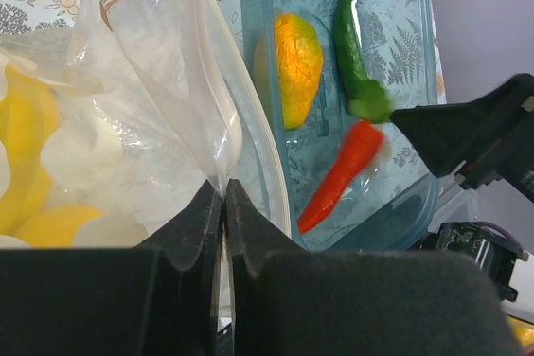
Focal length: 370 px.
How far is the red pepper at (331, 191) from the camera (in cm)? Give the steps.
True size ≈ 13.5 cm
Opposite edges: (306, 232), (372, 126)
Apparent size = √((372 − 306)² + (232 − 126)²) = 125 px
Depth = focal length × true size ÷ apparent size = 370 × 13.5 ÷ 125 = 40.0 cm
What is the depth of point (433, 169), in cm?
31.1
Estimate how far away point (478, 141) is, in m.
0.281
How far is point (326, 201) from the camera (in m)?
0.389
